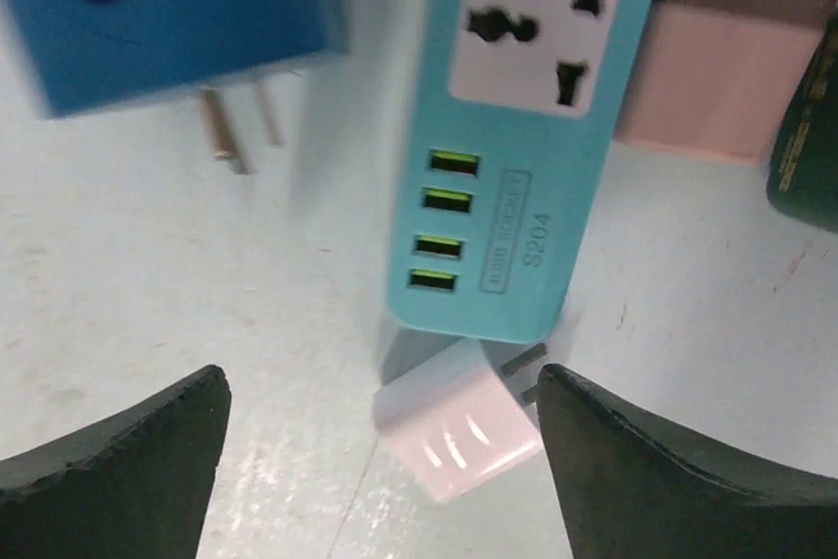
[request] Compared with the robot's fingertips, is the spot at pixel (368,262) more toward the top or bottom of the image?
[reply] top
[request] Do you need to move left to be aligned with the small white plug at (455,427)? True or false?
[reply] false
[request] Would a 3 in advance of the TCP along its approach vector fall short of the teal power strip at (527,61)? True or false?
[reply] false
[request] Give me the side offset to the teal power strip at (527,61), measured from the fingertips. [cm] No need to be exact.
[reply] right by 3 cm
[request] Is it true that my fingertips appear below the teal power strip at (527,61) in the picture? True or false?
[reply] true
